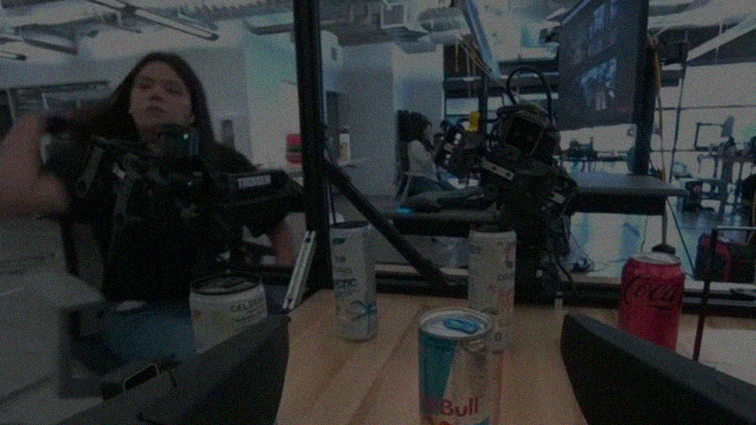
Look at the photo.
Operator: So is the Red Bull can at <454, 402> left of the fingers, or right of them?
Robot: Right.
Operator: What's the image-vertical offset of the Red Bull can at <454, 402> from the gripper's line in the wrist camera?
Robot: Should be 6.0 inches down.
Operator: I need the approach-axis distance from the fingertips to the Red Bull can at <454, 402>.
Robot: Something like 6.4 inches.
